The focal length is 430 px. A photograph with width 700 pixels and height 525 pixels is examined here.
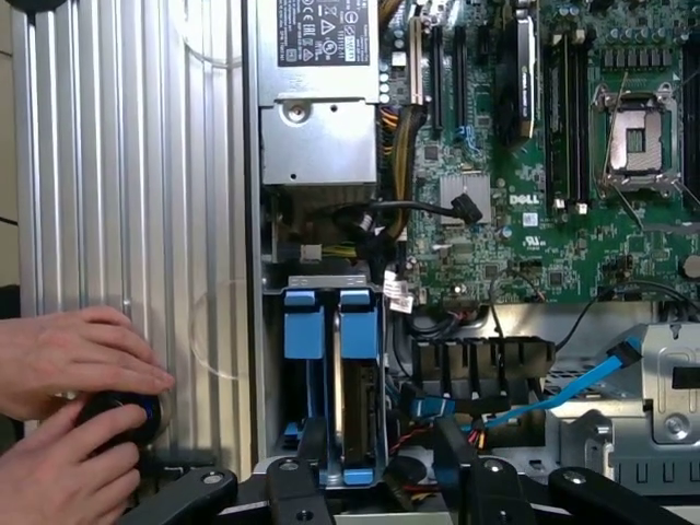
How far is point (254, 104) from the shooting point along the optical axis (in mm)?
231

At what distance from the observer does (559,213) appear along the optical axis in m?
0.384

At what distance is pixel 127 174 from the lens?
0.406 metres

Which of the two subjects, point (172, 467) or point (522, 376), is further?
point (172, 467)

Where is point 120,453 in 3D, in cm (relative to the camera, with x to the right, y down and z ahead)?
(-17.8, 14.5, 33.1)

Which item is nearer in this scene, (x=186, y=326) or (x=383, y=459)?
(x=383, y=459)

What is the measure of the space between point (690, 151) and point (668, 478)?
0.909ft

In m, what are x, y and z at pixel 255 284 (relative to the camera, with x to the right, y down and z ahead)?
(-0.050, 0.009, 0.232)

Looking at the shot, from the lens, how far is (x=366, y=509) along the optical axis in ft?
0.788

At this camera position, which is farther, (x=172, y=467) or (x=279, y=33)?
(x=172, y=467)

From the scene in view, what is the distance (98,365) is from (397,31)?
1.244ft

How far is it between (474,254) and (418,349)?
0.117m

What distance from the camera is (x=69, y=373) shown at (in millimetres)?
335

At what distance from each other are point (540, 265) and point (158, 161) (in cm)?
36.4

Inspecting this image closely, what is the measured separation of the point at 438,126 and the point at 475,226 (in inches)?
3.69

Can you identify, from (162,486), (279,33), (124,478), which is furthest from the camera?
(162,486)

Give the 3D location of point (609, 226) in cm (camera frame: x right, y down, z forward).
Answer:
(23.5, -3.7, 38.5)

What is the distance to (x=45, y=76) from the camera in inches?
15.88

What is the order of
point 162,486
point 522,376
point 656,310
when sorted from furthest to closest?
point 656,310 > point 162,486 > point 522,376

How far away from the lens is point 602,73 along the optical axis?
1.251ft

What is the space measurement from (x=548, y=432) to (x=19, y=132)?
0.525m

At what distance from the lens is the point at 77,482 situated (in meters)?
0.304

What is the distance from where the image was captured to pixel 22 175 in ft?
1.324
